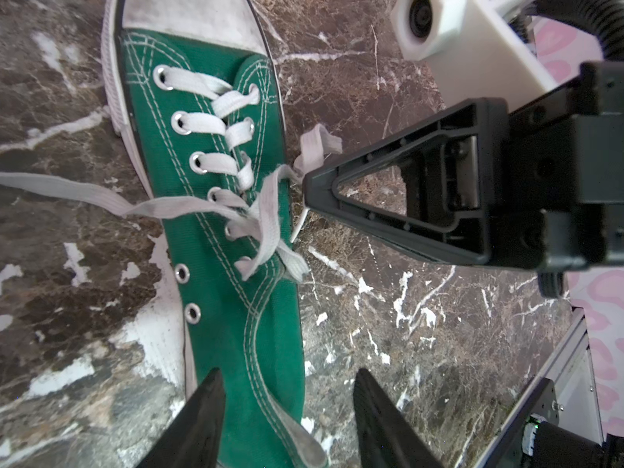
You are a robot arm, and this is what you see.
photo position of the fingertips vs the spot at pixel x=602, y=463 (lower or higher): Higher
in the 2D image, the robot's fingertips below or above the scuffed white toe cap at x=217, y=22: Below
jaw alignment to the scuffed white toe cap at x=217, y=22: Left: 0.031 metres, up: 0.116 metres
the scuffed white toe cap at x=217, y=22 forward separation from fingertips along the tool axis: 0.095 metres
